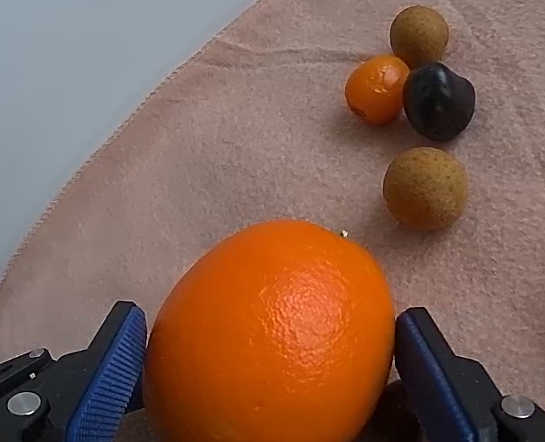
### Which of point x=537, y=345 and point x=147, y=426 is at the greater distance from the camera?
Point x=147, y=426

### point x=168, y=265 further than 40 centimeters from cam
No

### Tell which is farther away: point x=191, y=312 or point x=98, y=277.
Point x=98, y=277

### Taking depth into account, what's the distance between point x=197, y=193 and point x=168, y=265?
3.4 centimeters

